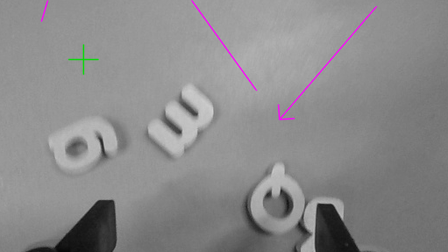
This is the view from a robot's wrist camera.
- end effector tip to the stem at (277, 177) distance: 4.9 centimetres
